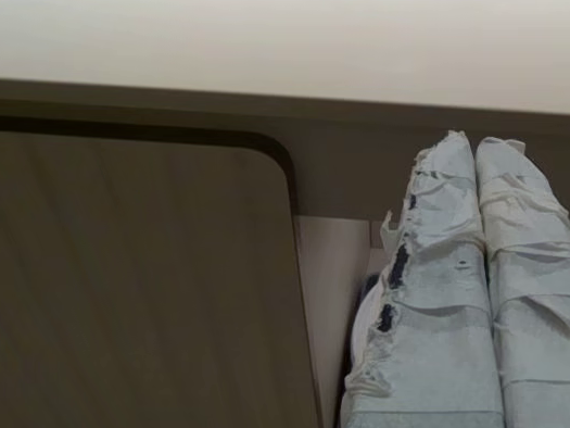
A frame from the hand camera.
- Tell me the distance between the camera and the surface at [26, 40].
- The camera is separated from the surface at [26, 40] by 19 in.
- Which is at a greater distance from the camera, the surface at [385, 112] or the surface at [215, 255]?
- From the camera's viewpoint, the farther of the surface at [385, 112] and the surface at [215, 255] is the surface at [215, 255].
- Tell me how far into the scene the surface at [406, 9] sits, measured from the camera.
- From the lens, the surface at [406, 9] is about 20 in away.
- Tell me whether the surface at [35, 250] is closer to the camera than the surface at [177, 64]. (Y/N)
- N.
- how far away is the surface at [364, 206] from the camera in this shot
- The distance between the lens and the surface at [364, 206] is 19 in.
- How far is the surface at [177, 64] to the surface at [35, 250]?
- The estimated distance from the surface at [35, 250] to the surface at [177, 64] is 8 in.
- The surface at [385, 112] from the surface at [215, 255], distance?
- From the surface at [385, 112] to the surface at [215, 255] it is 7 in.
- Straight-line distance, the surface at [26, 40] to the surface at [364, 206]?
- Measured point to point, the surface at [26, 40] and the surface at [364, 206] are 10 in apart.
